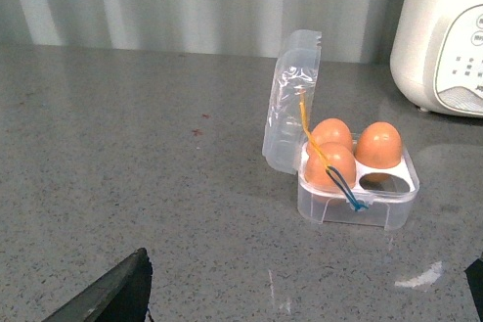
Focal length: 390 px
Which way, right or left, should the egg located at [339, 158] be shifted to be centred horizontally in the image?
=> left
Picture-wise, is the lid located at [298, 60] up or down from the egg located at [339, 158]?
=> up
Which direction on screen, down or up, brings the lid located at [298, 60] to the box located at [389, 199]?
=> down
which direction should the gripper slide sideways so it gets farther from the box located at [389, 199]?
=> left
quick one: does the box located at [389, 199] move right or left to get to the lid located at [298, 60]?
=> left
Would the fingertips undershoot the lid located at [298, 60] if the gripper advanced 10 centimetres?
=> yes
